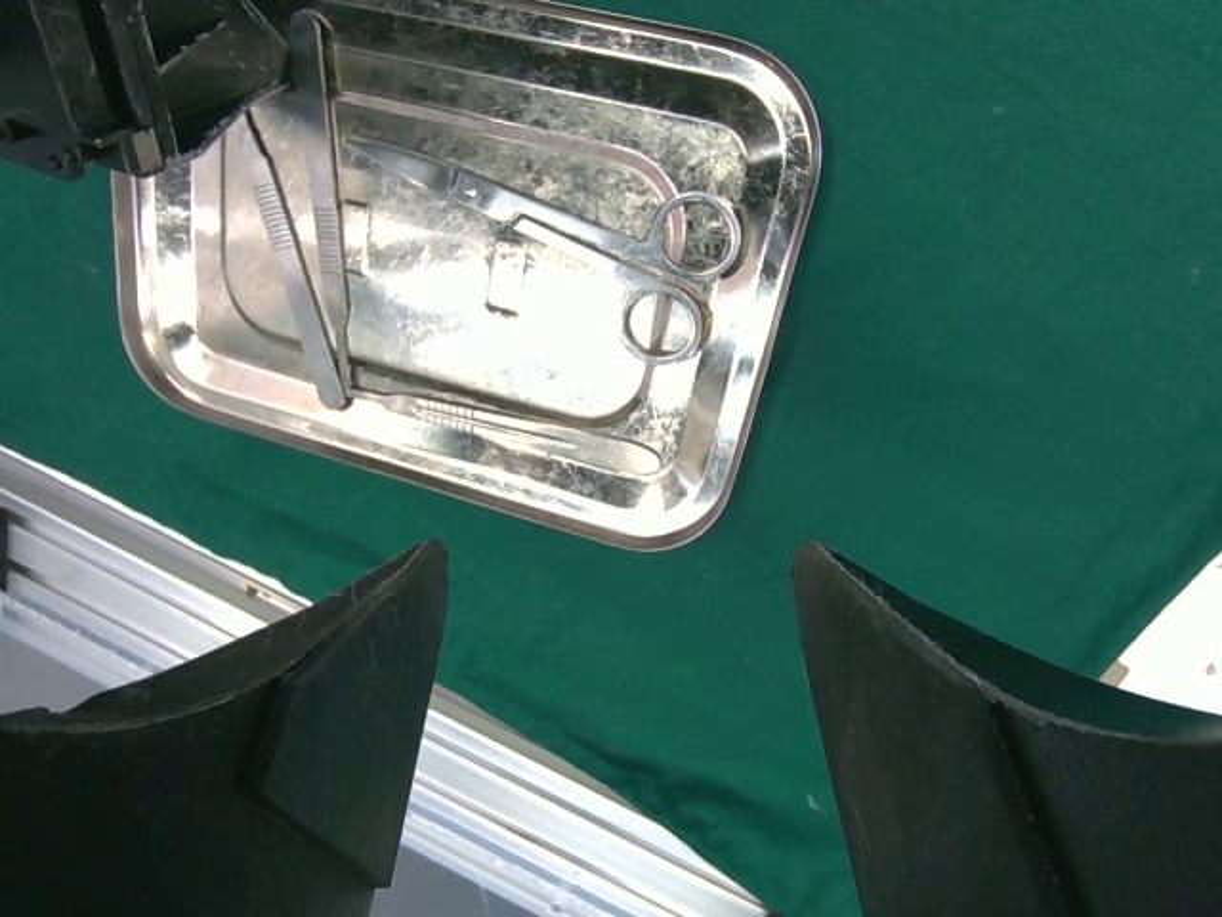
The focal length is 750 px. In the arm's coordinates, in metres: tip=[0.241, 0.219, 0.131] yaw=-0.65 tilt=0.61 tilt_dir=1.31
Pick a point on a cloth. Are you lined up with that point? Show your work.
Cloth: pixel (990, 411)
Going straight down, the gripper lands at: (710, 421)
Gap right in the image ≈ 0.088 m
Gap up in the image ≈ 0.009 m
Image right, in the arm's axes = (cos(yaw), sin(yaw)) = (cos(-0.65), sin(-0.65)) = (0.796, -0.605)
Image up, in the arm's axes = (-sin(yaw), cos(yaw)) = (0.605, 0.796)
Move = gap right × image right + gap up × image up = 0.088 × (0.796, -0.605) + 0.009 × (0.605, 0.796) = (0.075, -0.046) m
New position = tip + move = (0.241, 0.219) + (0.075, -0.046) = (0.316, 0.173) m
Length of the move = √(0.075² + (-0.046)²) = 0.088 m
Lined up (within 0.02 m)? 0.088 ≥ 0.02, so no
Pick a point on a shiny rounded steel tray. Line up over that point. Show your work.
Shiny rounded steel tray: pixel (503, 396)
Going straight down, the gripper lands at: (710, 421)
Gap right in the image ≈ -0.076 m
Gap up in the image ≈ 0.004 m
Image right, in the arm's axes = (cos(yaw), sin(yaw)) = (cos(-0.65), sin(-0.65)) = (0.796, -0.605)
Image up, in the arm's axes = (-sin(yaw), cos(yaw)) = (0.605, 0.796)
Move = gap right × image right + gap up × image up = -0.076 × (0.796, -0.605) + 0.004 × (0.605, 0.796) = (-0.058, 0.049) m
New position = tip + move = (0.241, 0.219) + (-0.058, 0.049) = (0.183, 0.268) m
Length of the move = √((-0.058)² + 0.049²) = 0.076 m
Lined up before moving (within 0.02 m)? 0.076 ≥ 0.02, so no
